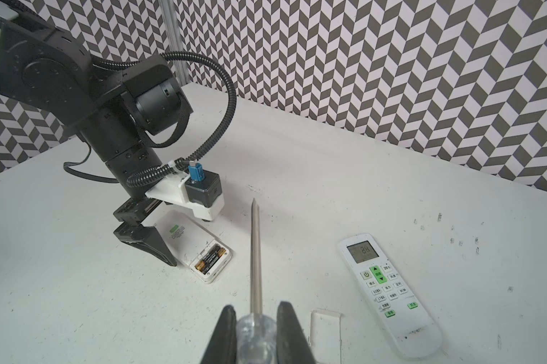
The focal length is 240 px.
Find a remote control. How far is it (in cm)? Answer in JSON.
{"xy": [193, 246], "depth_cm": 37.2}
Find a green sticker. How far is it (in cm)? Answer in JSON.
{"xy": [177, 231], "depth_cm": 39.6}
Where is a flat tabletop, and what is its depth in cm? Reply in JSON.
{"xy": [48, 311], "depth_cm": 32.1}
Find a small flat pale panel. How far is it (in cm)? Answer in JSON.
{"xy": [325, 338], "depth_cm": 27.6}
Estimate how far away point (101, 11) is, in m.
0.642
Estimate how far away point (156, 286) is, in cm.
33.4
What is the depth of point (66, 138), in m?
0.680
